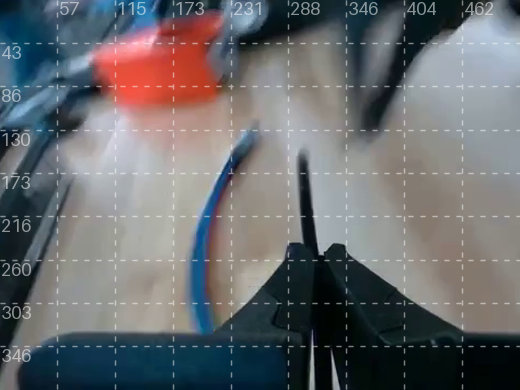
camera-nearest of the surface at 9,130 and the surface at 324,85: the surface at 324,85
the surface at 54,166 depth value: 13 in
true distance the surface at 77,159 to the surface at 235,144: 7 in
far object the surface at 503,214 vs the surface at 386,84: the surface at 503,214
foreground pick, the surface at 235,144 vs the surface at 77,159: the surface at 235,144
